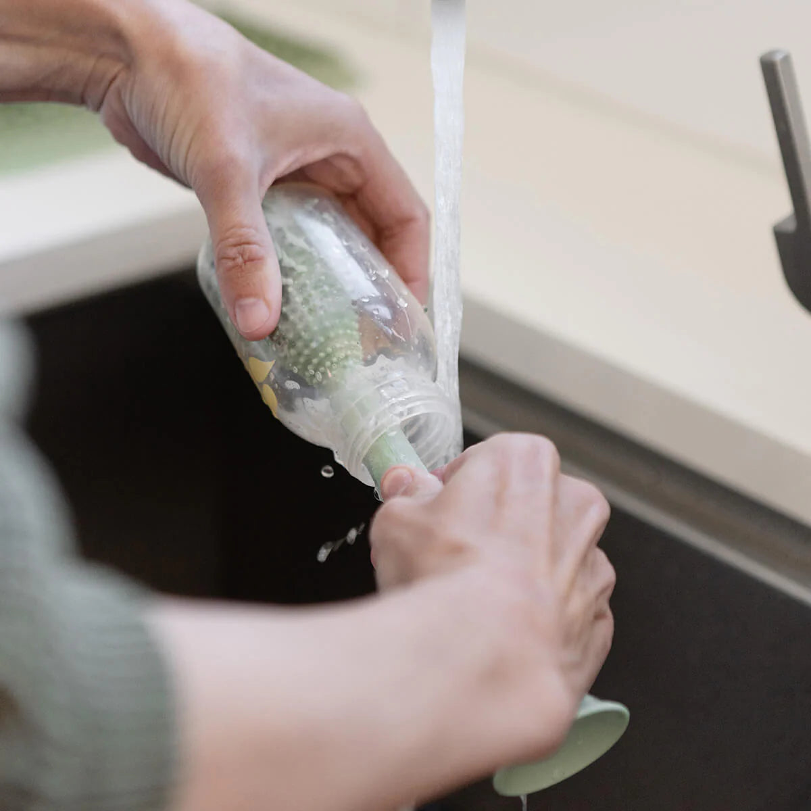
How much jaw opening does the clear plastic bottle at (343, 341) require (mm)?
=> 66 mm
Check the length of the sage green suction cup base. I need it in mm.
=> 47 mm
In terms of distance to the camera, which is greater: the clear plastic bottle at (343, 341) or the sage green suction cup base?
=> the clear plastic bottle
